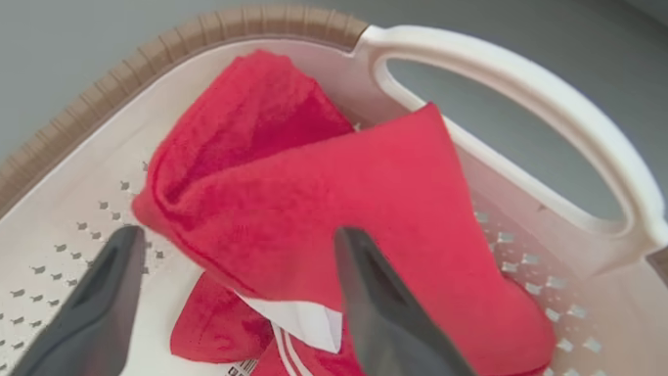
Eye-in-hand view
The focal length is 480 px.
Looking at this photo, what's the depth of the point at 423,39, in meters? 0.151 m or so.
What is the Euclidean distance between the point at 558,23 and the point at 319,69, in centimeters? It comes to 28.5 cm.
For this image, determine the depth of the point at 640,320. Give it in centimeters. I'd estimate 18.3 cm.
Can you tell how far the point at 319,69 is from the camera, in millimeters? Depth: 186 mm.
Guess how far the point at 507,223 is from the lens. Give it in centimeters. About 19.9 cm.
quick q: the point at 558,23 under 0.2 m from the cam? no
